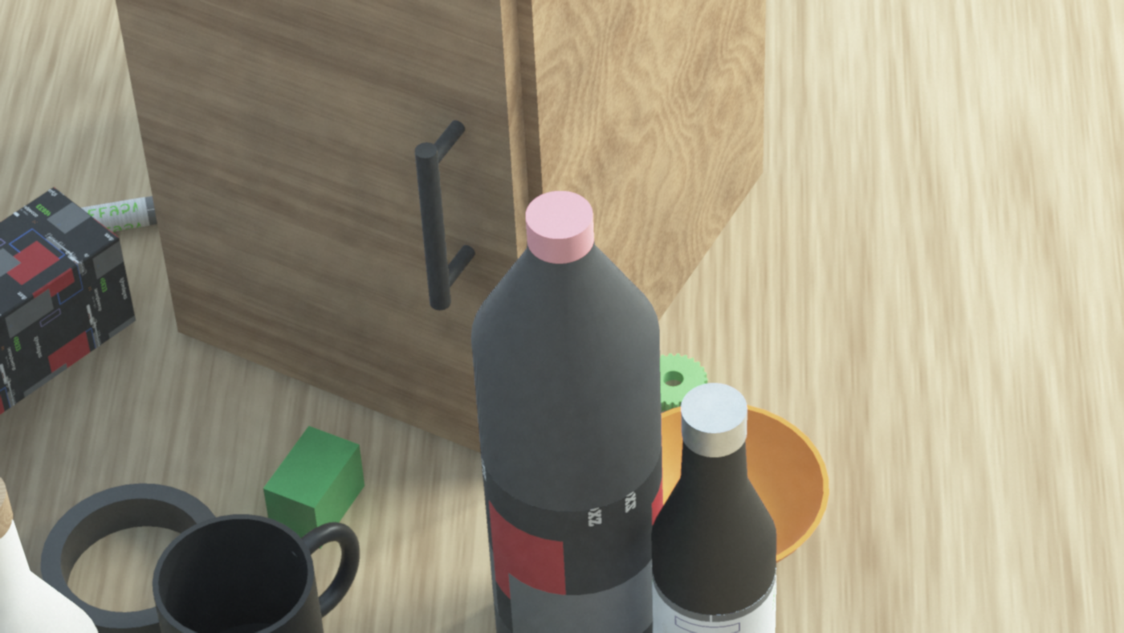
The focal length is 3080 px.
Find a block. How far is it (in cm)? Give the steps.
Location: (315, 482)
Opposite edges: (283, 459), (349, 506)
Size in pixels = √((349 − 283)² + (506 − 459)²) = 81 px
Real size ≈ 4.5 cm
Distance from the camera = focal length × real size / size in pixels = 3080 × 4.5 / 81 = 171.1 cm
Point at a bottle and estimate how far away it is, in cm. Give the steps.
Location: (714, 528)
Opposite edges: (661, 508), (765, 508)
Size in pixels = 765 − 661 = 104 px
Real size ≈ 4.9 cm
Distance from the camera = focal length × real size / size in pixels = 3080 × 4.9 / 104 = 145.1 cm
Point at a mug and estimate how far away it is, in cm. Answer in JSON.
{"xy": [249, 577], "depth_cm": 158.5}
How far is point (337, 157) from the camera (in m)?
1.570
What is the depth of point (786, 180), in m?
1.827
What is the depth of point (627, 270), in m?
1.679
